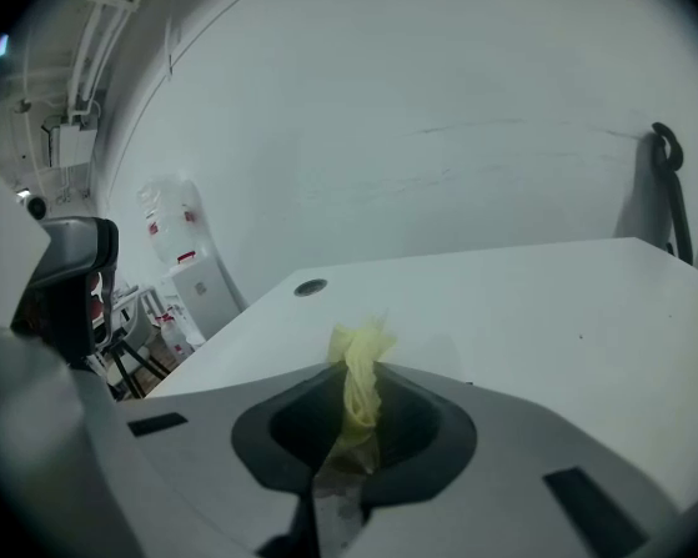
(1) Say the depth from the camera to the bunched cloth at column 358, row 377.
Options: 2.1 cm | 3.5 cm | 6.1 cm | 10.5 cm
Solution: 10.5 cm
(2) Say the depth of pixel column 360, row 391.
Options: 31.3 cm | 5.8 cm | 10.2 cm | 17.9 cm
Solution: 10.2 cm
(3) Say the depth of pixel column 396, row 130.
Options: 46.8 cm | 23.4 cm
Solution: 46.8 cm
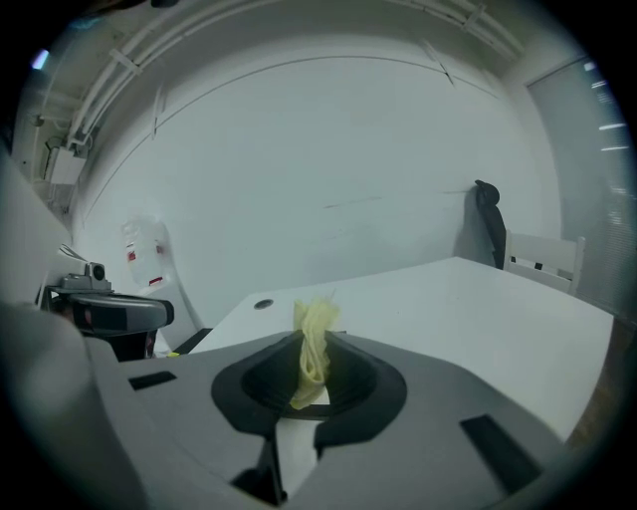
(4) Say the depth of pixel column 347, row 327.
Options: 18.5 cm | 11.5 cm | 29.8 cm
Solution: 29.8 cm
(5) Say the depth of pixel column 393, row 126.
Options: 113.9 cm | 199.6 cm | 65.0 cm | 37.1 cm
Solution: 65.0 cm
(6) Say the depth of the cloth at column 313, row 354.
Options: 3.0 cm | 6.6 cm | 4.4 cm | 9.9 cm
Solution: 9.9 cm
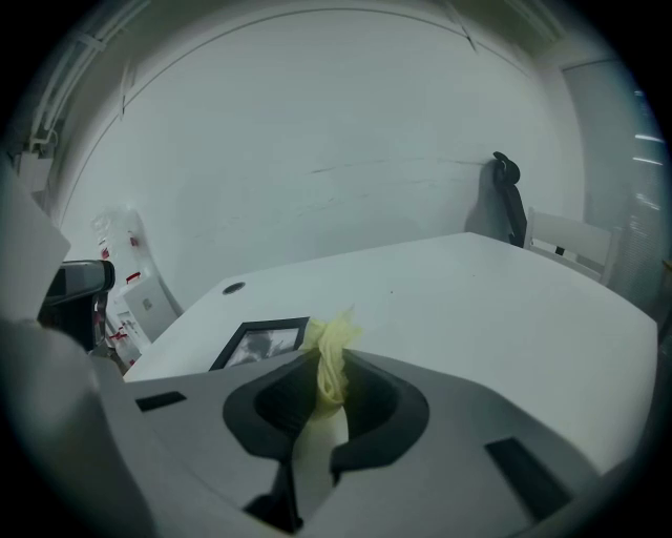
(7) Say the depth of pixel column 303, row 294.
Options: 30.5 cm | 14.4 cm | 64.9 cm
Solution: 30.5 cm
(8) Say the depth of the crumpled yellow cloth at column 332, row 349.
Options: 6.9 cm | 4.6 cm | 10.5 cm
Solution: 10.5 cm
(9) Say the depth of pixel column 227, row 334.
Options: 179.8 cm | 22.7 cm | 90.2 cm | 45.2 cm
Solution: 22.7 cm
